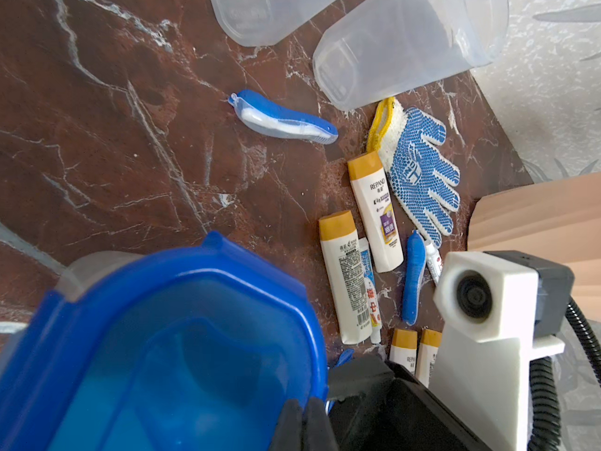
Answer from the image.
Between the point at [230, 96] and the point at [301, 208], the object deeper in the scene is the point at [301, 208].
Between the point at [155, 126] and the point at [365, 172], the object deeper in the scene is the point at [365, 172].
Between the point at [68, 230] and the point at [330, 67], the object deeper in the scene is the point at [330, 67].
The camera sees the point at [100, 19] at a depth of 19 cm.
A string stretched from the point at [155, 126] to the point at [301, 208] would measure 13 cm.
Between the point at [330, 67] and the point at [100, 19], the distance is 17 cm.
